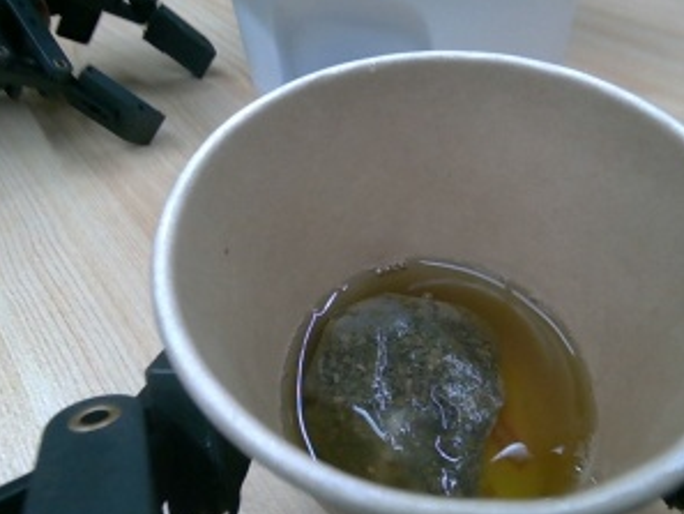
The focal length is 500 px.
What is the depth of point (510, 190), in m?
0.115
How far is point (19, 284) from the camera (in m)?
0.196
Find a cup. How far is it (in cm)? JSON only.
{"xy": [309, 33], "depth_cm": 22.0}
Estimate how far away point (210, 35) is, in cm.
36.3
